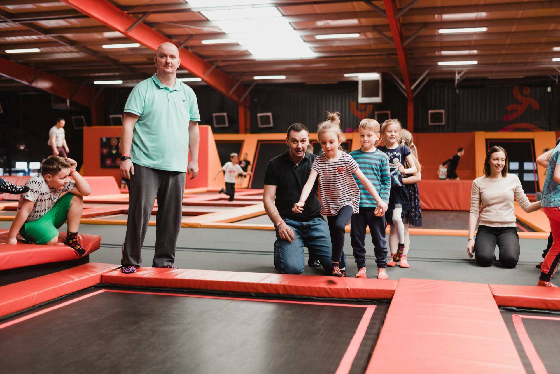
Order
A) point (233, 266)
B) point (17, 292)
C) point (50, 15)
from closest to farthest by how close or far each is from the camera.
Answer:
point (17, 292)
point (233, 266)
point (50, 15)

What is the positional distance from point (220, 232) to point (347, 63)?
9016 mm

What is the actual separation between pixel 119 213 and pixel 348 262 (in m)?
4.97

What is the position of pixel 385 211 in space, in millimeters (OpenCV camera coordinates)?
(609, 140, 2604)

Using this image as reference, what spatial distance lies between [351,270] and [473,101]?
12436 millimetres

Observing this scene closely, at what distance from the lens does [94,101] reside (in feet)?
52.7

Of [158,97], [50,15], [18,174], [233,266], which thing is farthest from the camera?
[18,174]

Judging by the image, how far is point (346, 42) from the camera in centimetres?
1038

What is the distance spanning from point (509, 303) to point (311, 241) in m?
1.17

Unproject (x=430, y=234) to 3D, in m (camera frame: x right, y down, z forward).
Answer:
(1.50, 0.47, 4.50)

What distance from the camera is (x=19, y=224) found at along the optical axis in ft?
8.27

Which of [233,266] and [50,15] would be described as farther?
[50,15]

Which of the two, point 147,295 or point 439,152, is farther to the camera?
point 439,152

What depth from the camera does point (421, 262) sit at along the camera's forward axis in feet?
10.4

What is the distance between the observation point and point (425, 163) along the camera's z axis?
1329 cm

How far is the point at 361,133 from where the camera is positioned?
268 cm

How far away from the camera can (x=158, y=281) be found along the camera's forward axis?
232cm

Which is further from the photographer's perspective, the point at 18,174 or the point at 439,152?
the point at 18,174

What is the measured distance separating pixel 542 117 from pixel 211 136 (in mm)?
9691

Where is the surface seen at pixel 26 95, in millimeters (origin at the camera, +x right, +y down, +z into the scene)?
(-9613, -3449, 17094)

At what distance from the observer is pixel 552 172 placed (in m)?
2.29

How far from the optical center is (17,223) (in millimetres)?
2514

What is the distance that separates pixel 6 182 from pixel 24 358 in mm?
1730
